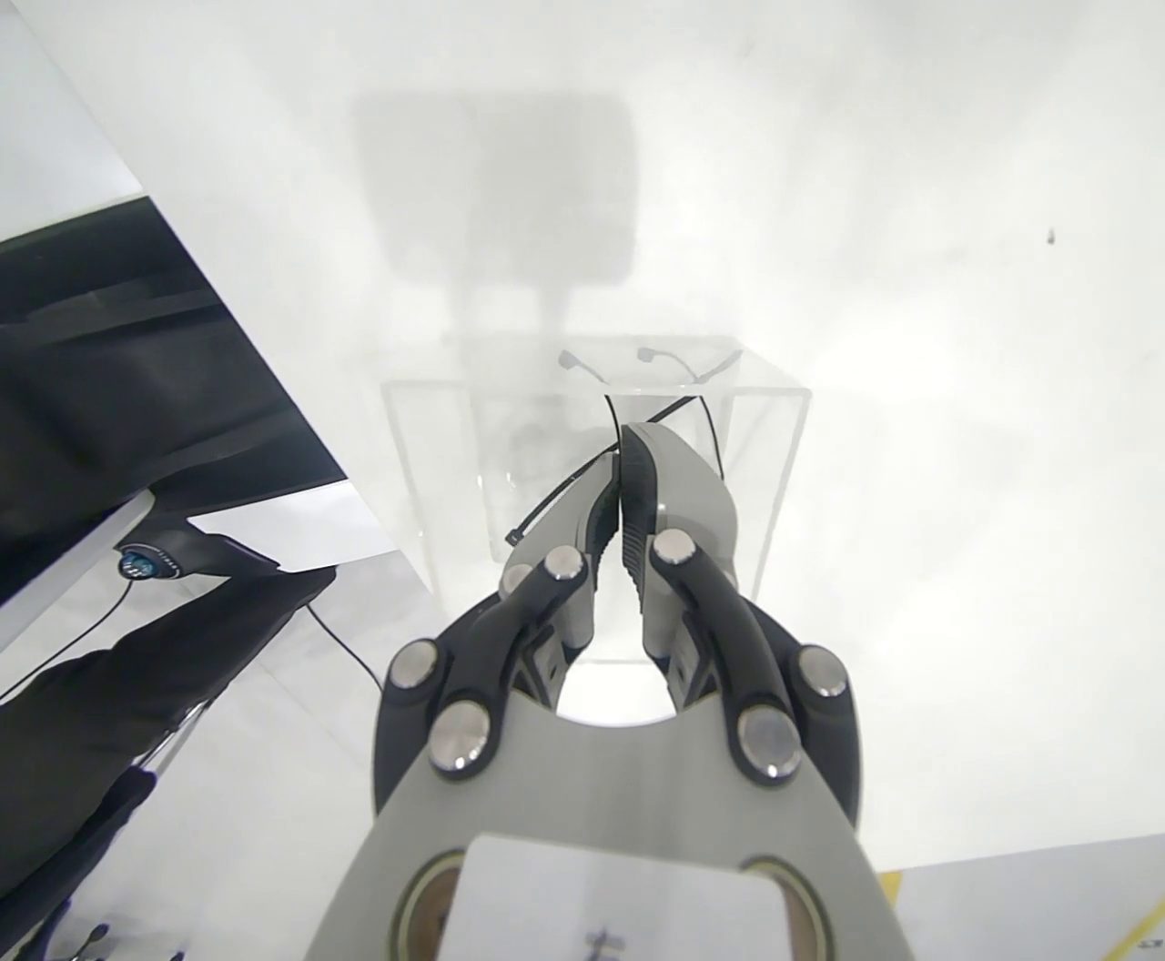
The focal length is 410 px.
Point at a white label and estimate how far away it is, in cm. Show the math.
Pixel: (528, 899)
Endpoints: (455, 898), (782, 898)
Span in pixels = 782 − 455 = 327 px
Physical span ≈ 3.6 cm
Depth = focal length × physical span ÷ span in pixels = 410 × 3.6 ÷ 327 = 4.5 cm
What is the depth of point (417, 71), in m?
0.096
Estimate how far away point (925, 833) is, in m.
0.280
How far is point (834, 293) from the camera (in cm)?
12.0
